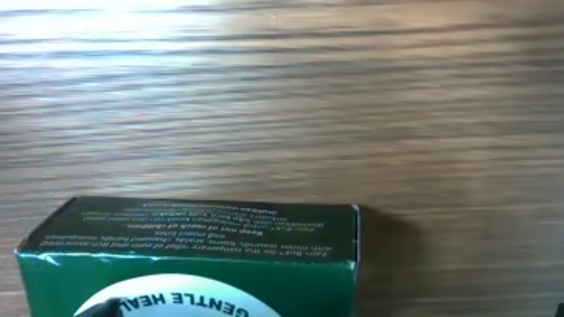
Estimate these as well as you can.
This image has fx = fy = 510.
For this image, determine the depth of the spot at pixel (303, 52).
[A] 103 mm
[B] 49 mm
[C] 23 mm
A

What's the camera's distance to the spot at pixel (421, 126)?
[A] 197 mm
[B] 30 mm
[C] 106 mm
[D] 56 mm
C

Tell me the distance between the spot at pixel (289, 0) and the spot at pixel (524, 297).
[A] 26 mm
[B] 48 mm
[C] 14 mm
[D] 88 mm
D

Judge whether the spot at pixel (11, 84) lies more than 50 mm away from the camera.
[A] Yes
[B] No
A

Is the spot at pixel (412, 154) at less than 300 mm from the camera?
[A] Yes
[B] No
A

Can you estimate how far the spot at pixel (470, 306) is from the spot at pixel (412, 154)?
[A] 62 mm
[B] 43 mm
B

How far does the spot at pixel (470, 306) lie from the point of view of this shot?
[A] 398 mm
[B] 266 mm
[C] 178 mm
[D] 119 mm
D

